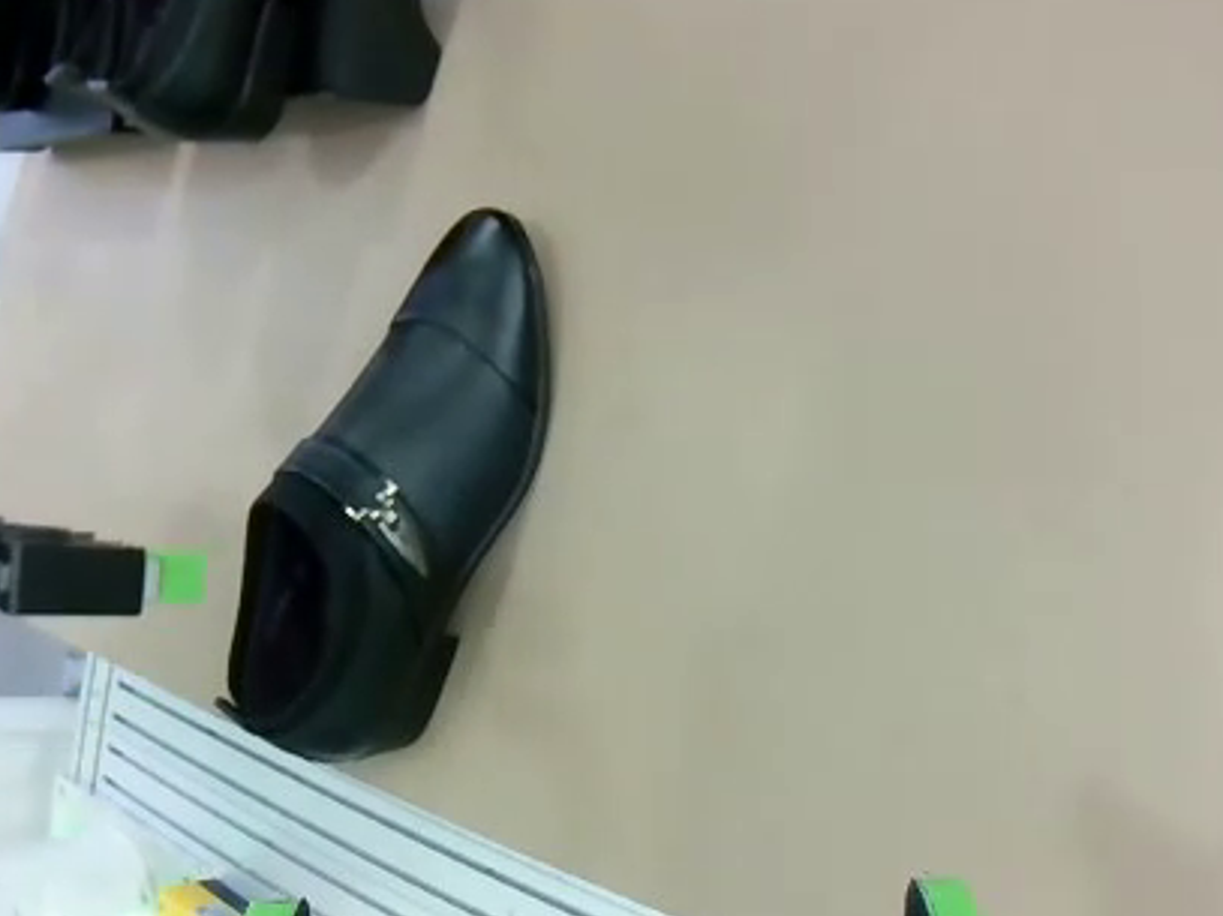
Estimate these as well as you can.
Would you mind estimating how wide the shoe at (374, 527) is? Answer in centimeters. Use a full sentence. The width across the shoe at (374, 527) works out to 10.1 centimeters.
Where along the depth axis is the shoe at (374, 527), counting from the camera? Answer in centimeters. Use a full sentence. Relative to the camera, the shoe at (374, 527) sits at a depth of 46.5 centimeters.
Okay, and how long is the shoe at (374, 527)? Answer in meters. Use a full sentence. Measured along its longest side, the shoe at (374, 527) is about 0.266 meters.
